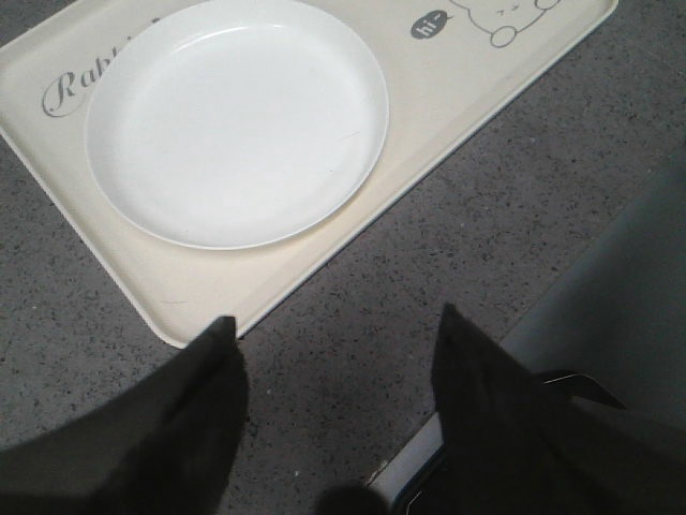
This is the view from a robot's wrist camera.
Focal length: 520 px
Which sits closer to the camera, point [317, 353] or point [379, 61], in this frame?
point [317, 353]
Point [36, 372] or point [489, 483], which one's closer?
point [489, 483]
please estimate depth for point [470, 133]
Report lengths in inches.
12.6
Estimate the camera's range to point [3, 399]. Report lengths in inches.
10.9
